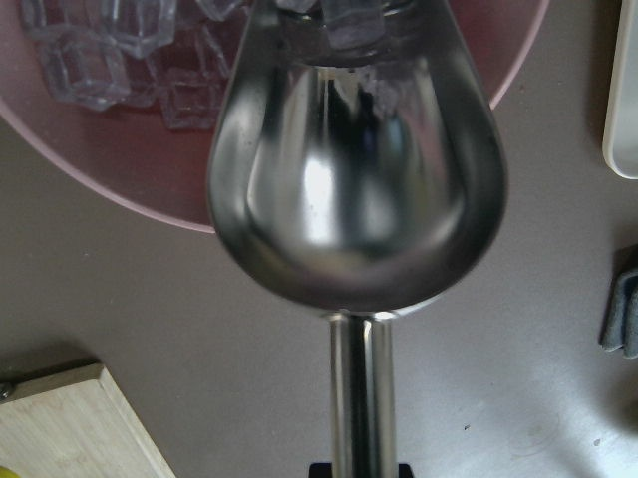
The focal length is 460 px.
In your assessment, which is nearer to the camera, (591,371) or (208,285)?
(208,285)

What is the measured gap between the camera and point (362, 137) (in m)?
0.12

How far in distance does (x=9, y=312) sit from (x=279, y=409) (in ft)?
0.70

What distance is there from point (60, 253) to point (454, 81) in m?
0.25

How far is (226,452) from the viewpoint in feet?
1.32

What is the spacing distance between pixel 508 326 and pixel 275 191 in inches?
13.12

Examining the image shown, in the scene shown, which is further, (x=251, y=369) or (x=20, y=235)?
(x=251, y=369)

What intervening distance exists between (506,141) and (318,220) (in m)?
0.23

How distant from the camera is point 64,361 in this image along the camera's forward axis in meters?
0.32

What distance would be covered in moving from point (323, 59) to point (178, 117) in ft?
0.35

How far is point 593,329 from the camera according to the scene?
418 millimetres

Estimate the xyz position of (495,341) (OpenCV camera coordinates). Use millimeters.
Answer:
(152, 90, 398)

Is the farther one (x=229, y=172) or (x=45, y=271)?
(x=45, y=271)

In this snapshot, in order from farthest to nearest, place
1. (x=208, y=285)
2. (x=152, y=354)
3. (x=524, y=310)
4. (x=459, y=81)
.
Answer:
(x=524, y=310)
(x=152, y=354)
(x=208, y=285)
(x=459, y=81)

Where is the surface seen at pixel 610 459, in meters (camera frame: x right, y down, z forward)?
(0.352, 0.270, 0.556)

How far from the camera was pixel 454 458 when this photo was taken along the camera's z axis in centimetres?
48.2

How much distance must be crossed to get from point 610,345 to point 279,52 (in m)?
0.44

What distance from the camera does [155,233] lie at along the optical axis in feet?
0.93

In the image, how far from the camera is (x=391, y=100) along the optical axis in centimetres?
11.7

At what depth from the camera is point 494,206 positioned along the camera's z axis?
0.12 meters

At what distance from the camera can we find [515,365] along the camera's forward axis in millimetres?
422

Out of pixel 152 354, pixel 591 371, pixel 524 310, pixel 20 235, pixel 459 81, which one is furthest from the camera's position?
pixel 591 371

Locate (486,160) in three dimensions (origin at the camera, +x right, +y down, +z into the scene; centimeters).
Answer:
(4.4, -2.0, 12.1)
